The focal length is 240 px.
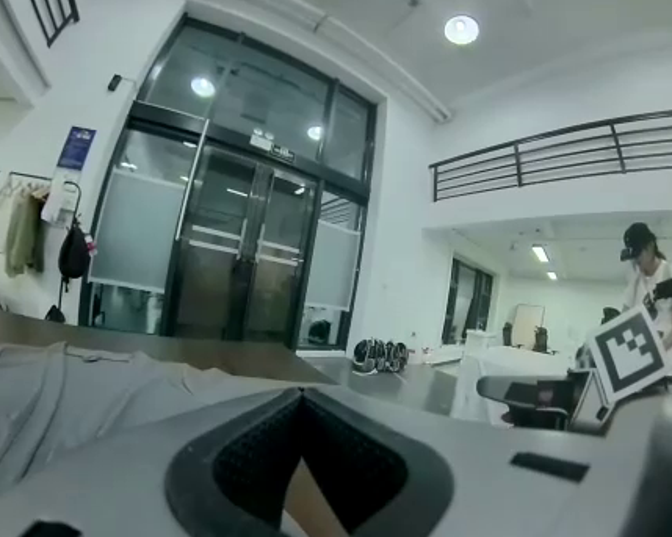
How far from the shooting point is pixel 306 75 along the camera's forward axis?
3.195m

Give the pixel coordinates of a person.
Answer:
[647, 284]

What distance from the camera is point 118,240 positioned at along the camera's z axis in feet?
6.110

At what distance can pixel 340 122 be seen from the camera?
3591 mm

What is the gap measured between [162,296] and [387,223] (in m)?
3.235

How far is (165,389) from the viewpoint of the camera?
348 mm

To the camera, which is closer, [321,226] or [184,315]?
[184,315]

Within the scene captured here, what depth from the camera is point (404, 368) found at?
11.334ft

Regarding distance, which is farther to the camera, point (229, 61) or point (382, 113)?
point (382, 113)

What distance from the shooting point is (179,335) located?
2.255 metres

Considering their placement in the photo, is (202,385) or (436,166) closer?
(202,385)

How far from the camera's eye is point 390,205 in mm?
3684

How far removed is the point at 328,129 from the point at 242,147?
1474 mm

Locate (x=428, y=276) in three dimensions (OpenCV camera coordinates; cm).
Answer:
(168.4, 14.0, 427.4)

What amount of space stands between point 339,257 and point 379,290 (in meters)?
0.781

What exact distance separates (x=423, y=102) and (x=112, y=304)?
5.811 meters

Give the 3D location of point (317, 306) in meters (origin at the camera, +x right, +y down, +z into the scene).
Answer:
(-0.261, 0.537, 3.340)

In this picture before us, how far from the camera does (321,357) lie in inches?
128.19
